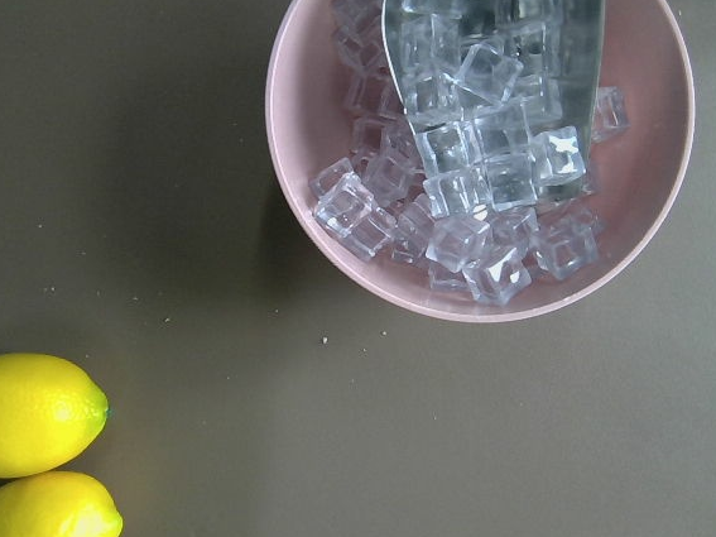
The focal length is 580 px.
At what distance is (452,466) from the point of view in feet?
1.19

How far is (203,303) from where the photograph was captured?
36.0cm

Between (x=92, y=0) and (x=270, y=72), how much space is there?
0.571ft

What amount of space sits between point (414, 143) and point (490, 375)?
15.6cm

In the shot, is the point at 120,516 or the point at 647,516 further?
the point at 647,516

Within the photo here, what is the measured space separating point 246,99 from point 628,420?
0.31 m

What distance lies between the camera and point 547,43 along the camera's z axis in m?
0.28

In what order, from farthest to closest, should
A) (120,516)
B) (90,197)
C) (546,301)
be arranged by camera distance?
1. (90,197)
2. (120,516)
3. (546,301)

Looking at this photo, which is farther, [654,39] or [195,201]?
[195,201]

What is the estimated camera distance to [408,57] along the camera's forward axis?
0.28 metres

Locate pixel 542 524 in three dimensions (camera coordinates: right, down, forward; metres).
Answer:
(0.115, 0.160, 0.365)

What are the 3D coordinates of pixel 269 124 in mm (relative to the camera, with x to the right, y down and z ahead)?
(-40, -65, 263)

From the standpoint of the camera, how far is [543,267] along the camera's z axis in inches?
11.36

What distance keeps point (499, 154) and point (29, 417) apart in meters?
0.27

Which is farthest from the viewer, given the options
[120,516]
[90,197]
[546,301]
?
[90,197]

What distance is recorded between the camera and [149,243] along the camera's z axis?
1.178 feet

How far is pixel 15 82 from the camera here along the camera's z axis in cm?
35.7

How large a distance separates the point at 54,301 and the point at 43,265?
0.075 ft

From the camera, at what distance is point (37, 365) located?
31.7 cm

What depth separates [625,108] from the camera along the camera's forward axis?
1.011 ft

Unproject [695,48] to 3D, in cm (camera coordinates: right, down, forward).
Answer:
(21.1, -13.8, 36.7)

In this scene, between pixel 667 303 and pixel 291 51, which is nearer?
pixel 291 51

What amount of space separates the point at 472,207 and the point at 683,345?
0.19 meters
